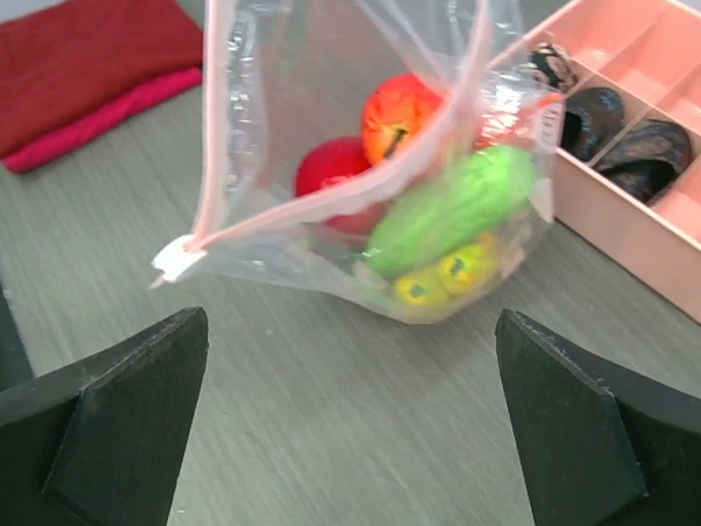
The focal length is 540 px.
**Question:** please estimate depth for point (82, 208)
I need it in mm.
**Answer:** About 499 millimeters from the camera.

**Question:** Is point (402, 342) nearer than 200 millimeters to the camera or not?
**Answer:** no

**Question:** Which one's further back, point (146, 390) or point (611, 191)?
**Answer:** I'd go with point (611, 191).

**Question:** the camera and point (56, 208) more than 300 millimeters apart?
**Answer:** yes

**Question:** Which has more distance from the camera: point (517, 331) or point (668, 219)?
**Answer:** It's point (668, 219).

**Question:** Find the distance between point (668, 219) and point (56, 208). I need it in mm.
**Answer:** 563 millimeters

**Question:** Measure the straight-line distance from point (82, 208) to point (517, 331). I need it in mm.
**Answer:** They're about 474 millimeters apart.

